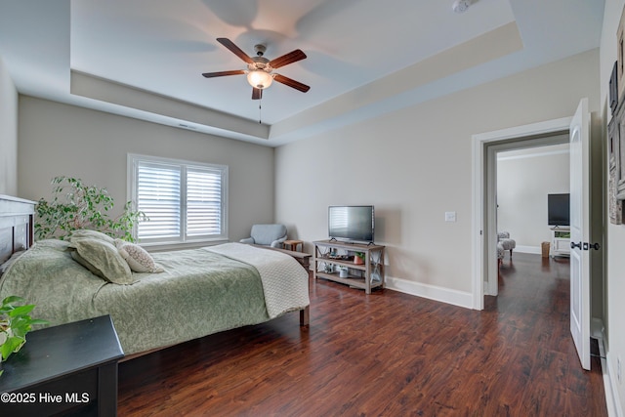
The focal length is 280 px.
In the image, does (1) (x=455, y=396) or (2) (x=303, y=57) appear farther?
(2) (x=303, y=57)

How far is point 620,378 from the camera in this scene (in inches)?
59.3

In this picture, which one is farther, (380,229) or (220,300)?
(380,229)

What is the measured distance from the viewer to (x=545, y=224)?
7383 mm

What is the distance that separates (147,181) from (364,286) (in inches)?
151

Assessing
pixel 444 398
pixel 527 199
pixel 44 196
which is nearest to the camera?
pixel 444 398

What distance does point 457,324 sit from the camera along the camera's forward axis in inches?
115

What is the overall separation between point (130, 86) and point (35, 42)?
1.54 metres

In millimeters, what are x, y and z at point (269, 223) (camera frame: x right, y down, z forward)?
(-960, 324, 6254)

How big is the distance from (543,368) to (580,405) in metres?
0.40

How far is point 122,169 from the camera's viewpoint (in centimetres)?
435

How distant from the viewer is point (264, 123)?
549 centimetres

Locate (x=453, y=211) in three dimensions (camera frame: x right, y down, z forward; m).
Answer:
(1.77, 0.04, 3.56)

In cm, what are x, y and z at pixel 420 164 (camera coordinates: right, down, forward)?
(148, -60, 388)

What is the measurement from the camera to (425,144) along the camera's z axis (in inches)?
151

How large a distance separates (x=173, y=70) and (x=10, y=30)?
1.43 m

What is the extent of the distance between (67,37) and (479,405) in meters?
4.08

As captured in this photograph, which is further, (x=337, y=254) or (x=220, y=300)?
(x=337, y=254)

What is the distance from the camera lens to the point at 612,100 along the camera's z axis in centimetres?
154

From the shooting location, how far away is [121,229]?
4117 millimetres

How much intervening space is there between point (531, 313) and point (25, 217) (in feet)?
17.8

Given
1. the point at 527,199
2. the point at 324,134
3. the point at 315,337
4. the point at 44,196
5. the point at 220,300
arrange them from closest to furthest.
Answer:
1. the point at 220,300
2. the point at 315,337
3. the point at 44,196
4. the point at 324,134
5. the point at 527,199

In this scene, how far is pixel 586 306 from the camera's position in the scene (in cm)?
209
